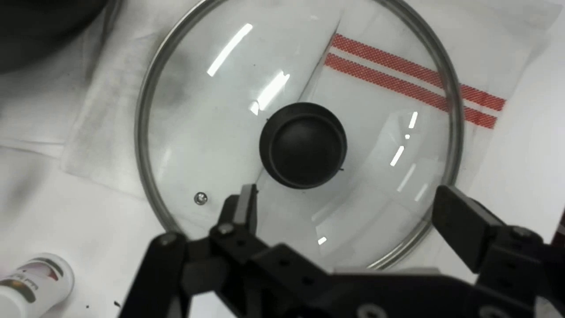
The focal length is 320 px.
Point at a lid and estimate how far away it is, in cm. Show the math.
Location: (354, 105)
Edge pixels: (136, 134), (462, 134)
Size in pixels = 462 - 136 = 326 px
Physical size ≈ 25.3 cm
Depth = focal length · physical size / size in pixels = 320 · 25.3 / 326 = 24.8 cm
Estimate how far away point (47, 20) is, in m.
0.208
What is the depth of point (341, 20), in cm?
24.0
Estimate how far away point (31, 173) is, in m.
0.260
